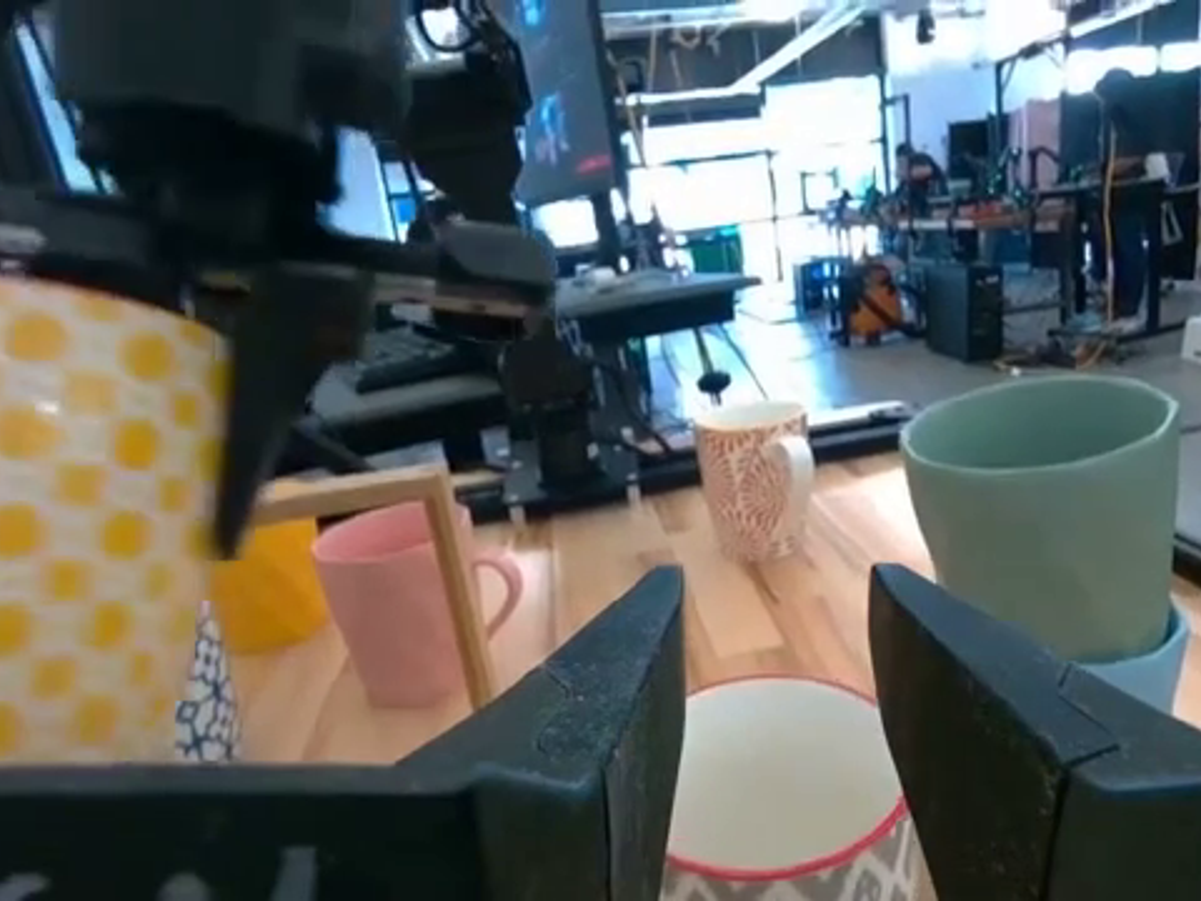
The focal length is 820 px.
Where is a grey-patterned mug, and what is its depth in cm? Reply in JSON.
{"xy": [206, 709], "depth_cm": 40.1}
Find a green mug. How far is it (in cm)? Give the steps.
Position in the image: (1084, 496)
Edges: (919, 519), (1174, 519)
Apparent span = 1174 - 919 = 255 px
True span ≈ 8.0 cm
Distance = focal length × true span / apparent span = 820 × 8.0 / 255 = 25.7 cm
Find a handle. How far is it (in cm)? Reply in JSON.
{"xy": [791, 454], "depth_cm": 56.3}
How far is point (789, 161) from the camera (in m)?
5.118
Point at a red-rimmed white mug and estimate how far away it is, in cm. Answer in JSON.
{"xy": [791, 817], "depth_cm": 20.4}
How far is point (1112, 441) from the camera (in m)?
0.290
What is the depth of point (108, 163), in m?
0.198
